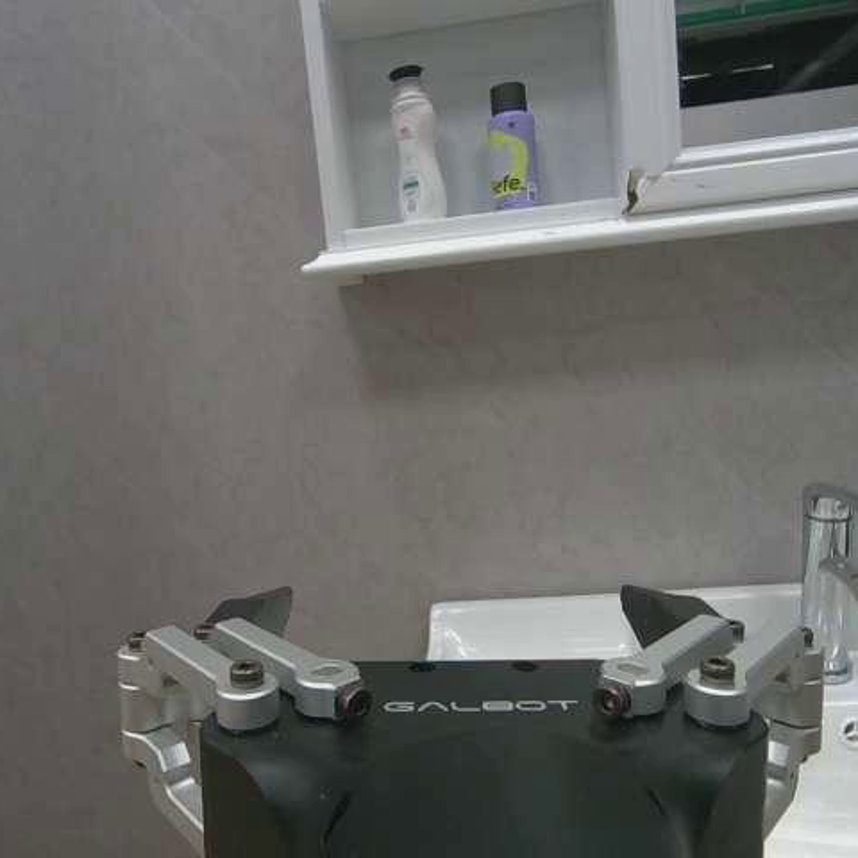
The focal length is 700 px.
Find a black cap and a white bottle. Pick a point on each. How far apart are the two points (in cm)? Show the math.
Black cap: at (508, 97), depth ≈ 65.3 cm
White bottle: at (412, 111), depth ≈ 65.6 cm
Difference in the image plane ≈ 9.1 cm
Depth difference = 65.6 - 65.3 = 0.3 cm
Distance = √(difference in the image plane² + depth difference²) = √(9.1² + 0.3²) = 9.1 cm
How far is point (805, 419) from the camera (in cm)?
72.4
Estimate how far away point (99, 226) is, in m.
0.792
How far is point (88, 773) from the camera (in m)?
0.907
